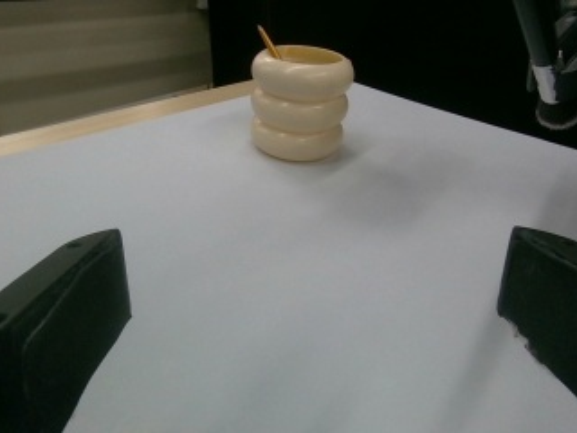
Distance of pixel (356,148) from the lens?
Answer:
45.5 cm.
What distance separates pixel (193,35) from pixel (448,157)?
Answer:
160.7 cm.
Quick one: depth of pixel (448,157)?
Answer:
45.7 cm.
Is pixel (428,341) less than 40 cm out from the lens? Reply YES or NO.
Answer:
YES.
